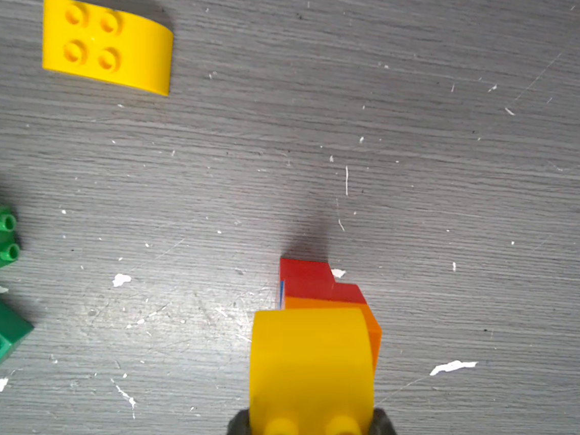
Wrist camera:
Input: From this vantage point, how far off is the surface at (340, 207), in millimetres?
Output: Close to 213 millimetres.
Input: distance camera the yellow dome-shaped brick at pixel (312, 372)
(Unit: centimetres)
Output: 8.2 centimetres.
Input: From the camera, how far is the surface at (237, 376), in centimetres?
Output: I'd say 23.2 centimetres.
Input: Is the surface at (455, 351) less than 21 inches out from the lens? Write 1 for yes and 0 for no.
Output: 1
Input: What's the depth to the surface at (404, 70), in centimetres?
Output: That's 20.0 centimetres.
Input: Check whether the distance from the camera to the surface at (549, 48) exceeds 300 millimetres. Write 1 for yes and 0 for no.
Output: 0
